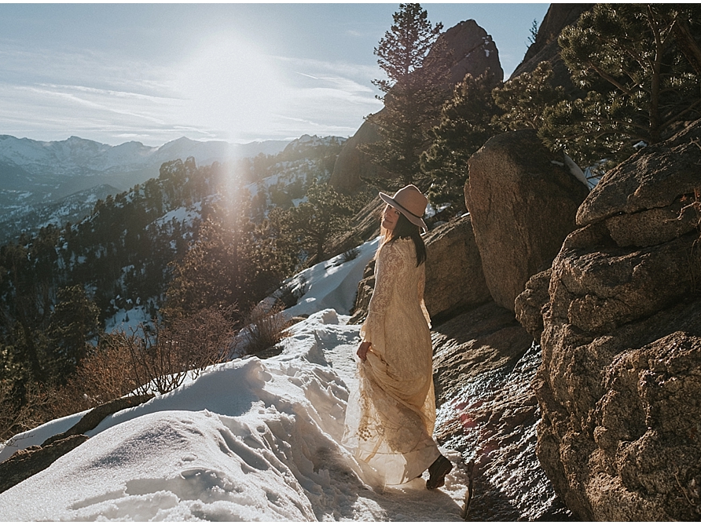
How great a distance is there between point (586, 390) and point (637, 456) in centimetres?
58

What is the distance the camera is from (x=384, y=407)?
363cm

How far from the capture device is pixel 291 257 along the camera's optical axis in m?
29.4

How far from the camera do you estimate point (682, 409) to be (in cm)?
226

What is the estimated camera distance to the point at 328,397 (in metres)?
5.24

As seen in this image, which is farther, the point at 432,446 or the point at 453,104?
the point at 453,104

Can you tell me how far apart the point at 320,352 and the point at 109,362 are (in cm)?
318

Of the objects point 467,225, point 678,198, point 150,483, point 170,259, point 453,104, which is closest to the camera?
point 150,483

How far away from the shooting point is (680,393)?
2262 mm

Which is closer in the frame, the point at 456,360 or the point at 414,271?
the point at 414,271

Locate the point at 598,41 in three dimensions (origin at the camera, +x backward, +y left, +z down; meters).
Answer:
(-5.66, -2.71, -2.42)

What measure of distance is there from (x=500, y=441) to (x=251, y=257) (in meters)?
16.0

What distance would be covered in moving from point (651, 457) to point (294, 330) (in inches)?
287

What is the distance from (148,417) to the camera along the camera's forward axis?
3.14m

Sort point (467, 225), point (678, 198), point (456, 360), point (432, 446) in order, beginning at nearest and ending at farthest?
1. point (678, 198)
2. point (432, 446)
3. point (456, 360)
4. point (467, 225)

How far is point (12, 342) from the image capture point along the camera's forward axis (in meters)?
34.1

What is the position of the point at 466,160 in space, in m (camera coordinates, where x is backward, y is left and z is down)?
(-12.93, -2.90, -2.56)

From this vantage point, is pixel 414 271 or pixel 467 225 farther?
pixel 467 225

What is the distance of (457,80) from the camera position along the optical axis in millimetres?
40623

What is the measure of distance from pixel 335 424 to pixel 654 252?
3.05 metres

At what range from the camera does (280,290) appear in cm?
1875

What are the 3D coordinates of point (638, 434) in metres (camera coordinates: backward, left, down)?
(-2.46, -1.37, 0.82)

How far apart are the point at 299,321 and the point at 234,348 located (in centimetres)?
299
